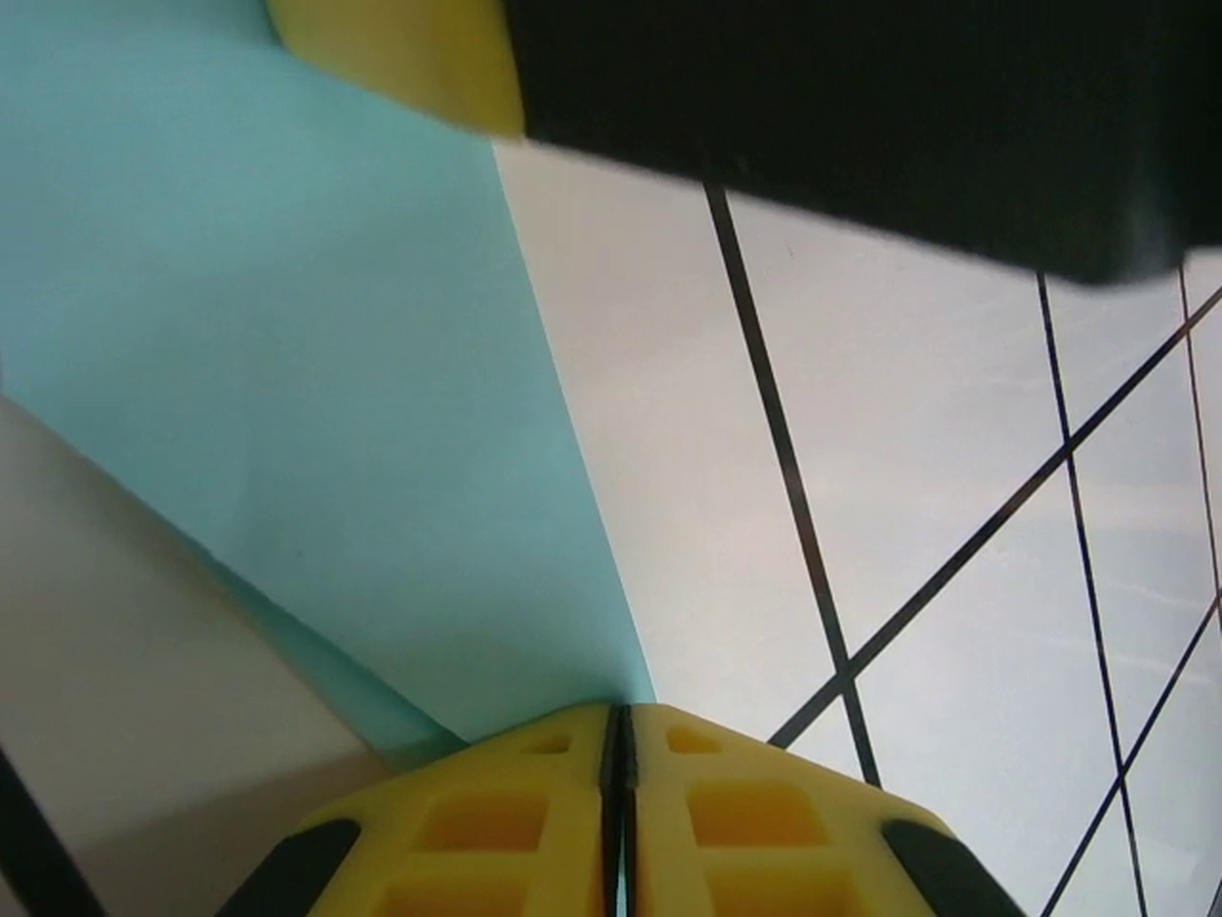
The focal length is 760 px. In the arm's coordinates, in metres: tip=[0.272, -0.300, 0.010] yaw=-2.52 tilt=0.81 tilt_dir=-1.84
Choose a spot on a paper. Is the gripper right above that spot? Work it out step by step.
Paper: at (270, 314)
Spot straight below the gripper: (598, 729)
Error right in the image ≈ -0.041 m
Error up in the image ≈ 0.048 m
Image right, in the arm's axes = (cos(yaw), sin(yaw)) = (cos(-2.52), sin(-2.52)) = (-0.813, -0.582)
Image up, in the arm's axes = (-sin(yaw), cos(yaw)) = (0.582, -0.813)
Move = error right × image right + error up × image up = -0.041 × (-0.813, -0.582) + 0.048 × (0.582, -0.813) = (0.061, -0.015) m
New position = tip + move = (0.272, -0.300) + (0.061, -0.015) = (0.333, -0.315) m
Length of the move = √(0.061² + (-0.015)²) = 0.063 m
Lined up (within 0.02 m)? 0.063 ≥ 0.02, so no
